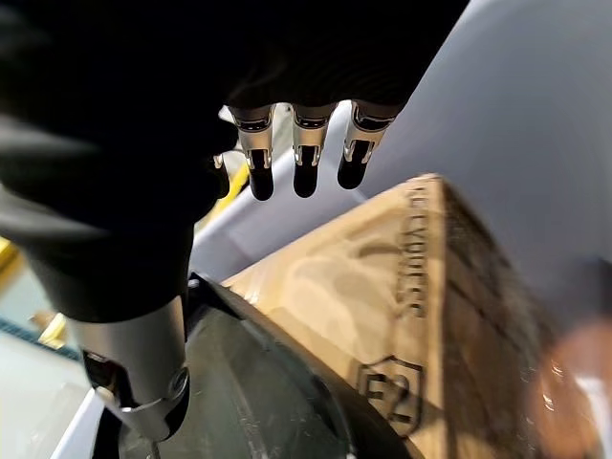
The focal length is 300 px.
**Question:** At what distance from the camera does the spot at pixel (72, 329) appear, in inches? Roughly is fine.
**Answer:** 3in from the camera.

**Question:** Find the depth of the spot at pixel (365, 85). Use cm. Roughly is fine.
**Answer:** About 8cm from the camera.

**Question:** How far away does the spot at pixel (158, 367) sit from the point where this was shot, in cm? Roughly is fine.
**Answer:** Somewhere near 9cm.

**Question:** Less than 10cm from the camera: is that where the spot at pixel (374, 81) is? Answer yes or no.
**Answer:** Yes

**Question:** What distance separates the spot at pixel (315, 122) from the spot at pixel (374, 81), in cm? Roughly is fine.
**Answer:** About 5cm apart.

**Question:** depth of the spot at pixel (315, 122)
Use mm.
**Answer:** Looks like 131mm.

